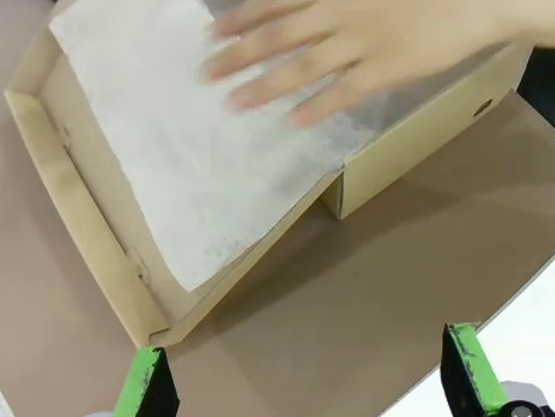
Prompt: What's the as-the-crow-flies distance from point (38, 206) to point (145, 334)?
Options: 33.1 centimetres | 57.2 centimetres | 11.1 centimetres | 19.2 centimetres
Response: 19.2 centimetres

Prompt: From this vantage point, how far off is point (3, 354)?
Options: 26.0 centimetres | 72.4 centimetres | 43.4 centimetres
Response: 43.4 centimetres

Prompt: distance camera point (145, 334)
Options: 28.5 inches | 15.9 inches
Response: 15.9 inches

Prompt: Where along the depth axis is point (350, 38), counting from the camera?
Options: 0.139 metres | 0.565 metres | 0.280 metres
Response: 0.280 metres

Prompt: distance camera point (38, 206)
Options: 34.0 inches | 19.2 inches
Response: 19.2 inches

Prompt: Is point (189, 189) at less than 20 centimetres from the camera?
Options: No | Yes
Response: No

